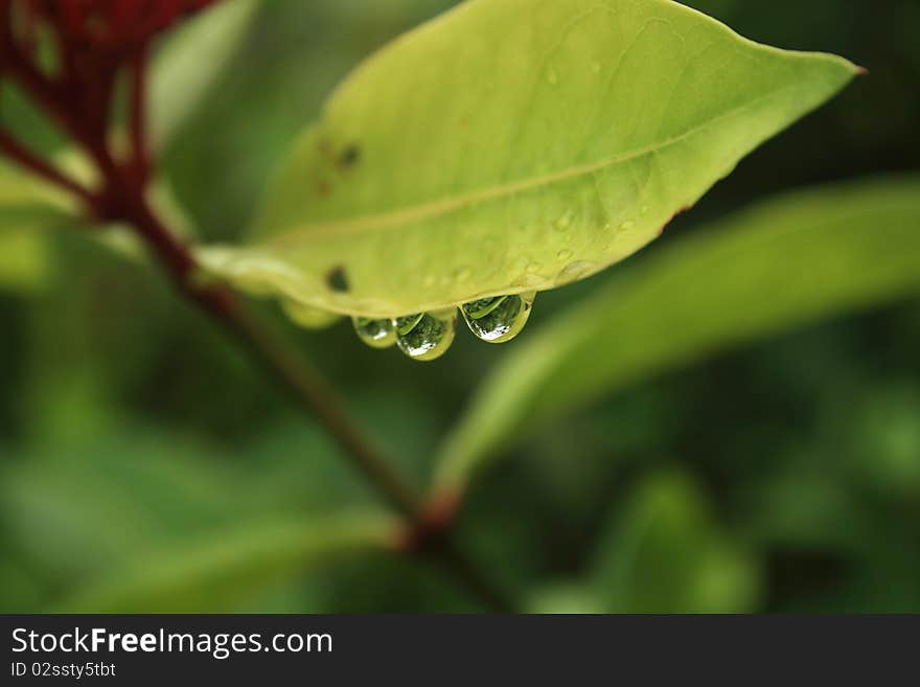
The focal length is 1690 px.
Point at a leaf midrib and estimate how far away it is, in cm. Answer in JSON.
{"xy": [508, 188], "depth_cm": 10.6}
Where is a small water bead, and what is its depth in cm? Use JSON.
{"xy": [498, 316], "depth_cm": 9.9}
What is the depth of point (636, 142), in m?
0.098
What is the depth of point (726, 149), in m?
0.095
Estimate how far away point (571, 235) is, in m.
0.098
